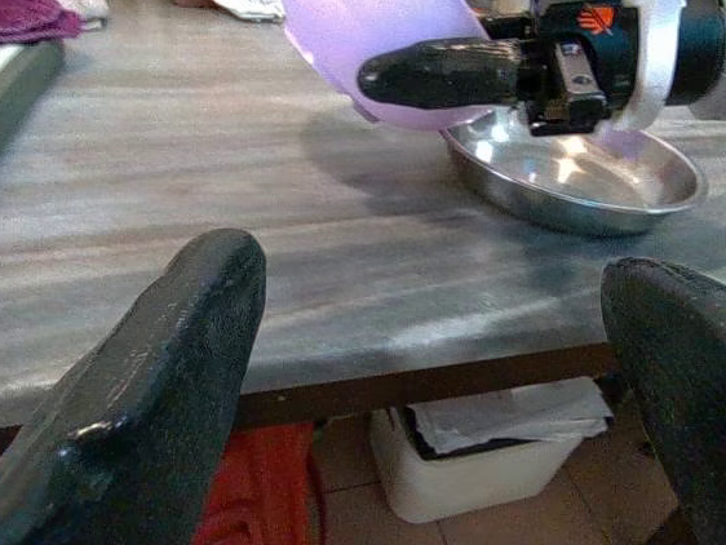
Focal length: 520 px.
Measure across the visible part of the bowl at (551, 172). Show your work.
Physical size ≈ 13.8 cm
Opposite edges: (451, 155), (703, 198)
Apparent size = √((703 − 451)² + (198 − 155)²) = 256 px
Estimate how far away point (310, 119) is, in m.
0.348
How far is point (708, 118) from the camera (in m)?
0.226
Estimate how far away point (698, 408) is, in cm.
7.2
